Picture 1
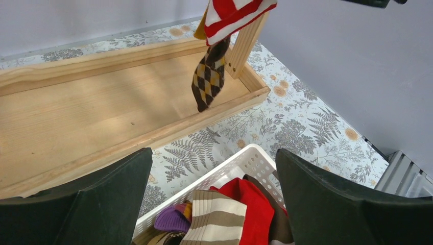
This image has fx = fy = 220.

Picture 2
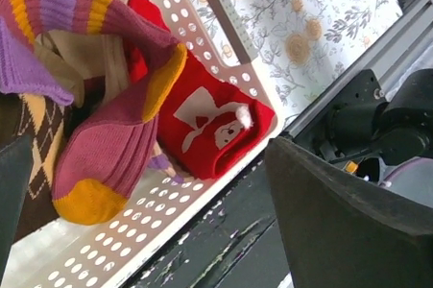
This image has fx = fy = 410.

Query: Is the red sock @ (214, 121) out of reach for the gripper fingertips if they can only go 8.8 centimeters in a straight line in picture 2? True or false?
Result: true
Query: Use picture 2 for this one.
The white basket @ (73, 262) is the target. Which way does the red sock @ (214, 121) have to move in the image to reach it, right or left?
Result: left
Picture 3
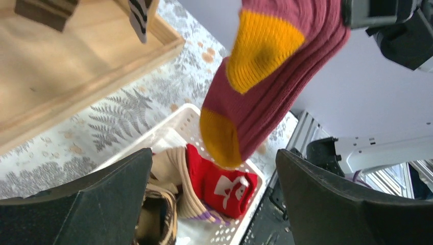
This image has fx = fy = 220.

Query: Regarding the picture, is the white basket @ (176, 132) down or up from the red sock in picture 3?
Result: up
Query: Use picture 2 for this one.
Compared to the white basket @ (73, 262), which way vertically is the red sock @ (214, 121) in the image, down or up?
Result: up
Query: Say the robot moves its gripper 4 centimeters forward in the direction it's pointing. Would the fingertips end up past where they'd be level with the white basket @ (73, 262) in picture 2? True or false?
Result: true
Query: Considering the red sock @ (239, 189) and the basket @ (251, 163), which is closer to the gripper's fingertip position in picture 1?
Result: the red sock
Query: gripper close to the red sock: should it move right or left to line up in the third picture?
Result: right
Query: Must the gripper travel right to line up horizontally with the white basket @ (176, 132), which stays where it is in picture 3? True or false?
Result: false
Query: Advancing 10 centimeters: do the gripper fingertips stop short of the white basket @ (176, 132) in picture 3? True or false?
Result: true
